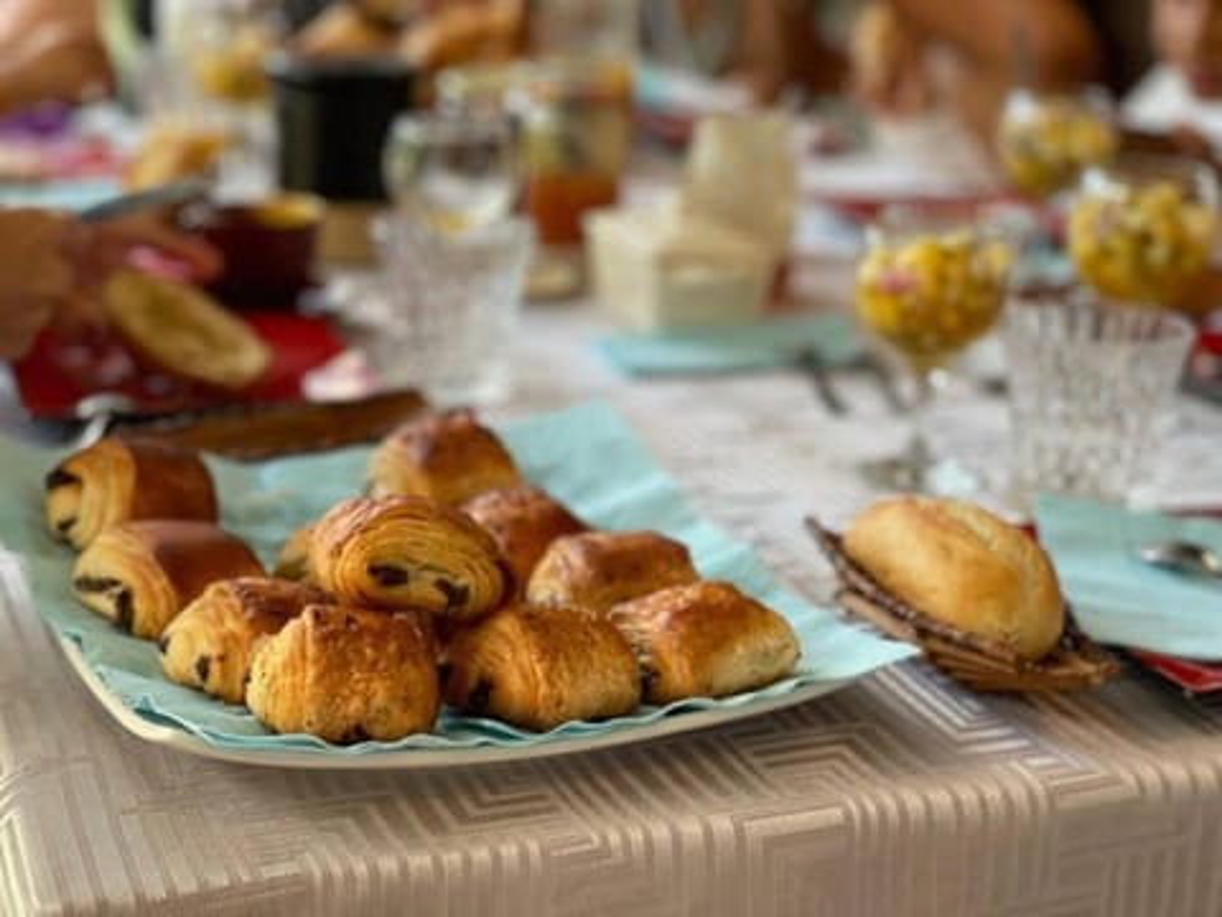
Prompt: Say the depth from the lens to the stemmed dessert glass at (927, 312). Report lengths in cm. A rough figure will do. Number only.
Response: 166

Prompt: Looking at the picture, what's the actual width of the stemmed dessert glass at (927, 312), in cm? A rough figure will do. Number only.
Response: 8

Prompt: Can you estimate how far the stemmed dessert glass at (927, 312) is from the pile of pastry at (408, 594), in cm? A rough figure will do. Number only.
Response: 49

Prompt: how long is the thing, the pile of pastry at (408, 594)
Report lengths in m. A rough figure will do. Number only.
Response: 0.30

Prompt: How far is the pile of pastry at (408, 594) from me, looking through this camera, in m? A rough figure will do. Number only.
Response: 1.25

